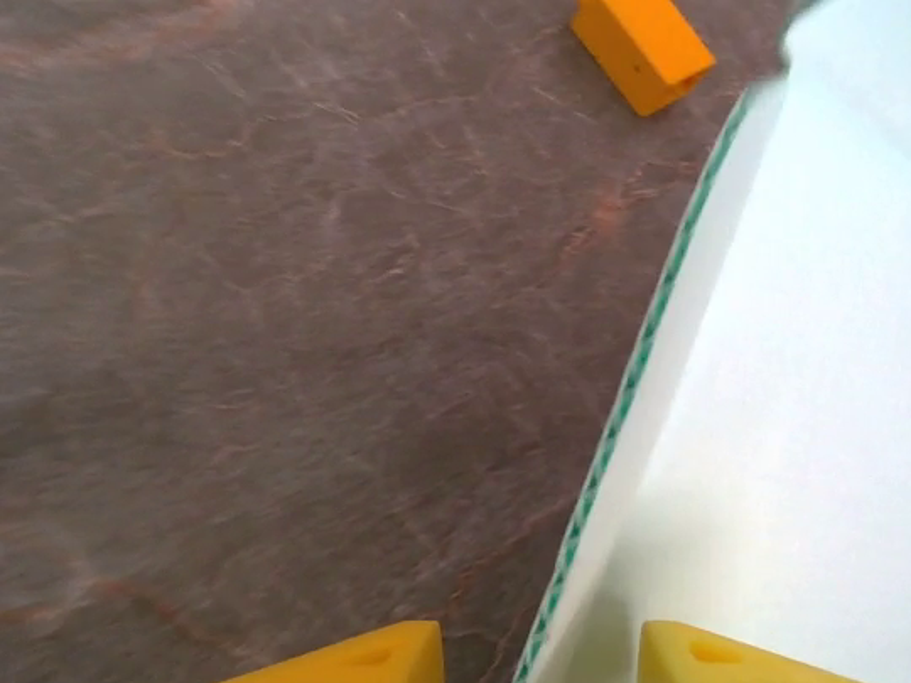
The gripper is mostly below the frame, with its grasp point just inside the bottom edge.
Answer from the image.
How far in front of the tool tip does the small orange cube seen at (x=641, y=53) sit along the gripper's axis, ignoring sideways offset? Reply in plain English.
16.5 cm from the fingertips.

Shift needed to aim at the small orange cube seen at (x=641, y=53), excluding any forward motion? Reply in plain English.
The offset is 3.1 cm right and 8.2 cm up.

